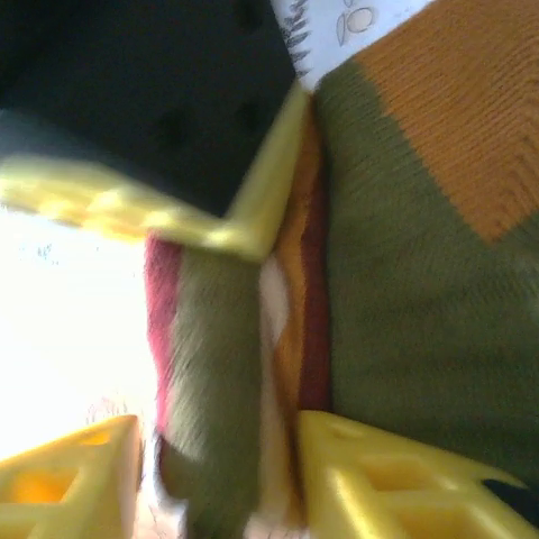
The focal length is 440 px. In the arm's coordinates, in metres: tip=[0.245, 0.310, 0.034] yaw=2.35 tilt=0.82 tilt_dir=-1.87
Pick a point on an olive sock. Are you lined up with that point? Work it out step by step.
Olive sock: at (412, 313)
Spot straight below the gripper: (220, 436)
Gap right in the image ~ 0.040 m
Gap up in the image ~ 0.024 m
Image right, in the arm's axes = (cos(yaw), sin(yaw)) = (cos(2.35), sin(2.35)) = (-0.703, 0.711)
Image up, in the arm's axes = (-sin(yaw), cos(yaw)) = (-0.711, -0.703)
Move = gap right * image right + gap up * image up = 0.040 * (-0.703, 0.711) + 0.024 * (-0.711, -0.703) = (-0.045, 0.012) m
New position = tip + move = (0.245, 0.310) + (-0.045, 0.012) = (0.200, 0.322) m
Distance to move = sqrt((-0.045)**2 + 0.012**2) = 0.047 m
Lined up (within 0.02 m)? 0.047 >= 0.02, so no
